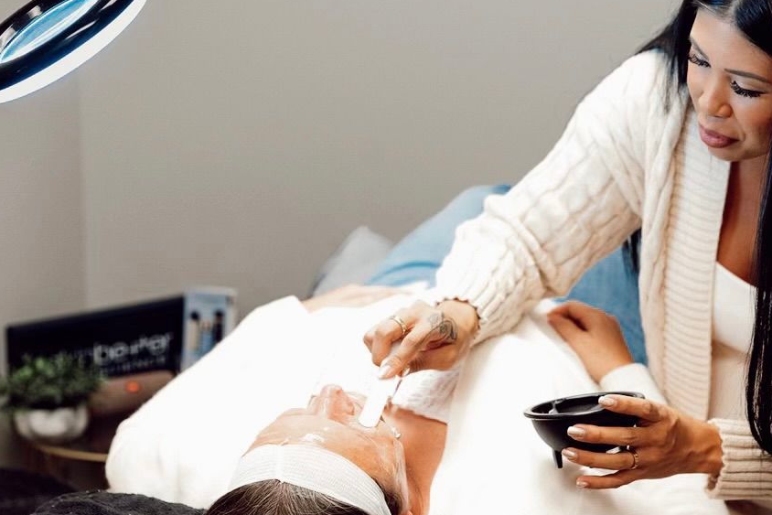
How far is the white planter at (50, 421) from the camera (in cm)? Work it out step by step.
Edges: (14, 427), (89, 421)
Physical span ≈ 17.1 cm
Span in the image = sqrt((89 - 14)^2 + (427 - 421)^2) = 75 px
Focal length ≈ 1080 px
Distance = focal length * physical span / span in the image = 1080 * 17.1 / 75 = 246.2 cm
